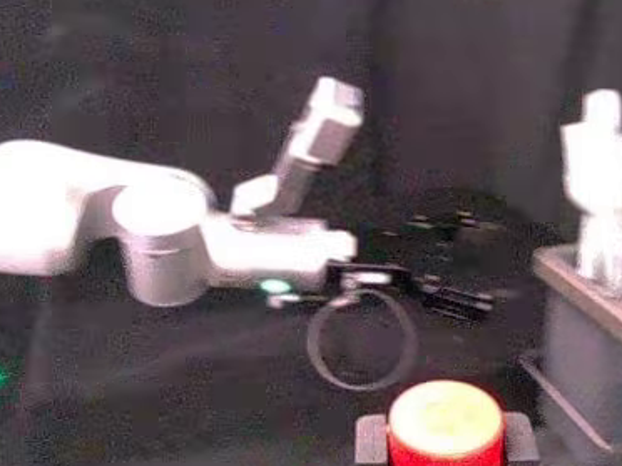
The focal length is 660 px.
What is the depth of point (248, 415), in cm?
50.5
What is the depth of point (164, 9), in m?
0.79
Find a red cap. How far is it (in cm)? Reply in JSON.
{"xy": [445, 425], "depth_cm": 15.3}
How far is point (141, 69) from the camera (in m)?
0.81
